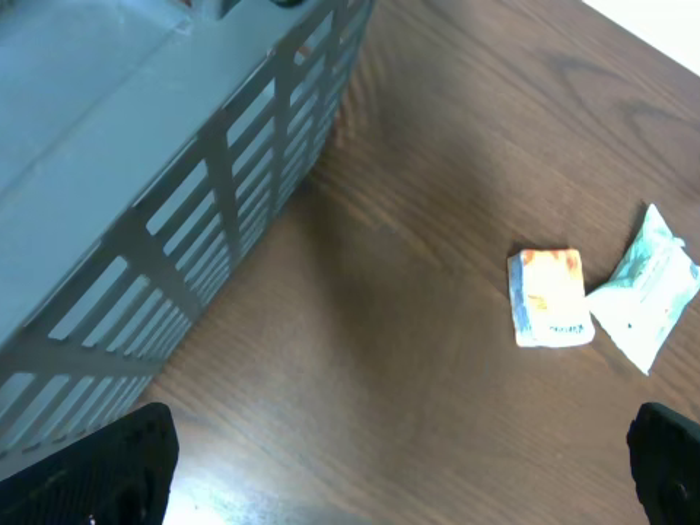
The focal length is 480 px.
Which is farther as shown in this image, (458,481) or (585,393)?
(585,393)

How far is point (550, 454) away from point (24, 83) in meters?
0.47

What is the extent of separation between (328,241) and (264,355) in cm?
9.7

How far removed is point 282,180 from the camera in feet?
0.91

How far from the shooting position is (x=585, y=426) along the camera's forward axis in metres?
0.35

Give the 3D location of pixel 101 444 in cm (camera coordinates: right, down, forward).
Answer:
(-4.0, 2.9, 8.0)

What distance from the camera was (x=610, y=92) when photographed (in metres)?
0.45

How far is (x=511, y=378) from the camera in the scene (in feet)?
1.17

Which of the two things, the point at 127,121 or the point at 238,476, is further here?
the point at 238,476

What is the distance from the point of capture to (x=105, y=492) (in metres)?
0.08

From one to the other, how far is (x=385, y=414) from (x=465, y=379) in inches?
2.63

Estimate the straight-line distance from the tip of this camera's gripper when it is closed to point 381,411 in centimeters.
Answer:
25.6

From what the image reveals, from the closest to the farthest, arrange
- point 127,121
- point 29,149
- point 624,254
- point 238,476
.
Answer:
point 127,121 → point 238,476 → point 29,149 → point 624,254

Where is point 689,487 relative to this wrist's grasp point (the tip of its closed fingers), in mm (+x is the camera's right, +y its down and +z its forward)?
(45, 2, -25)

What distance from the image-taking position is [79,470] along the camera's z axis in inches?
2.92

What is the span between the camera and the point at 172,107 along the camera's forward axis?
9.1cm

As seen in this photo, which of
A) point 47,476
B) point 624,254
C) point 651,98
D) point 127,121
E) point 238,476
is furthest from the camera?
point 651,98

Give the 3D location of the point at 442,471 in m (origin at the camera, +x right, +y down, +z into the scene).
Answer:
(0.067, 0.150, 0.332)

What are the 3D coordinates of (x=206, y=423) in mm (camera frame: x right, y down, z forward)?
(-95, 108, 326)

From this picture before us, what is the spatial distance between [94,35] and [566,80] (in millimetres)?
409

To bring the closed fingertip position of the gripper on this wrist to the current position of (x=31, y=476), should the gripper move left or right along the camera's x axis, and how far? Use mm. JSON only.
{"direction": "left", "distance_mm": 53}

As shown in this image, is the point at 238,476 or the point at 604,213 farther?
the point at 604,213

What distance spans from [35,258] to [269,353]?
263mm

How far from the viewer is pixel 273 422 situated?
33.0 centimetres

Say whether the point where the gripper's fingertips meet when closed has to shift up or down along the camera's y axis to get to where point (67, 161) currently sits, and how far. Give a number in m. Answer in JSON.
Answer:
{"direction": "up", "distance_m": 0.052}

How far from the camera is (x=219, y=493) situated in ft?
1.03

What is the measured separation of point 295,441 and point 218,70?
284 millimetres
